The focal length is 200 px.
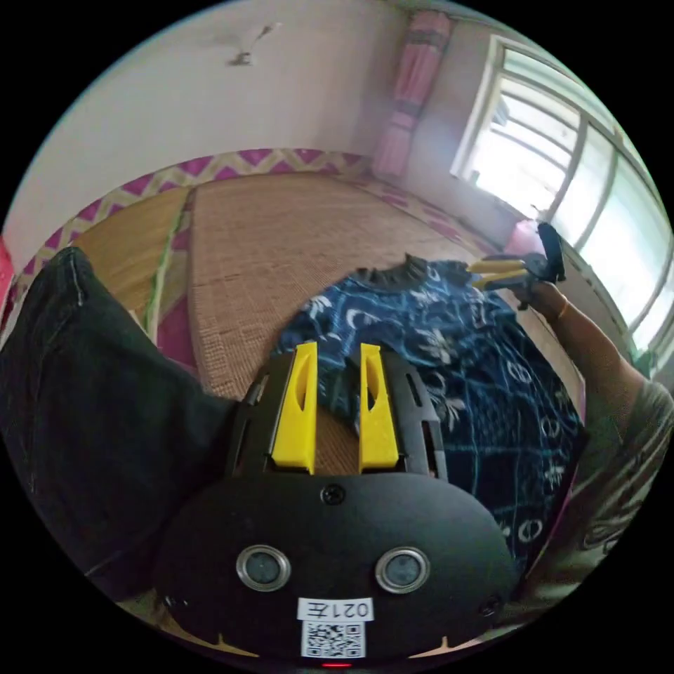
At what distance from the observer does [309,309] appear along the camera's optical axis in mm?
331

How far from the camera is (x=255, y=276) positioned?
385 millimetres

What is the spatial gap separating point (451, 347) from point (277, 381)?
0.351 metres

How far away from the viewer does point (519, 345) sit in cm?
40.1

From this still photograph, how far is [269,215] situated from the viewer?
0.592 metres

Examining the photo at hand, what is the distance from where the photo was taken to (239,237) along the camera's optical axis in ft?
1.561

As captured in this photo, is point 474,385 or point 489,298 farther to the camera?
point 489,298

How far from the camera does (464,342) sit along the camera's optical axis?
361 millimetres

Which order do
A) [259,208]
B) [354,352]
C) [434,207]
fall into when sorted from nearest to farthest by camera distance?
[354,352], [259,208], [434,207]

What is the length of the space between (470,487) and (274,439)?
309 millimetres

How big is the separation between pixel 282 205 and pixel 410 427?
893 millimetres

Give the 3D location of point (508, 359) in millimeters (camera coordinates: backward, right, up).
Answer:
(-365, 389, -36)

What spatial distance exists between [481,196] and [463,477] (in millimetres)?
1725

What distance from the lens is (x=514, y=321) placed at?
17.45 inches

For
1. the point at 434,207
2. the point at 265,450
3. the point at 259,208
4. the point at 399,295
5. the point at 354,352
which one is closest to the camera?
the point at 265,450

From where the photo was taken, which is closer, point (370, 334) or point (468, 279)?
point (370, 334)

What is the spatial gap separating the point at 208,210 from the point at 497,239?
173.0 centimetres

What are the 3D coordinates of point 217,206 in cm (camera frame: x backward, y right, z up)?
(-62.0, -51.8, 57.7)

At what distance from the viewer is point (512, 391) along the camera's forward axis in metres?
0.315

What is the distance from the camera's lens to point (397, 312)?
14.85 inches

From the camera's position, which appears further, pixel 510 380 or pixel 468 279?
pixel 468 279

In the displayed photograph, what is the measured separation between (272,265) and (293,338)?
0.228 m

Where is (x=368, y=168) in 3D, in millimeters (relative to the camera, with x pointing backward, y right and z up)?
(-1465, 259, 1686)
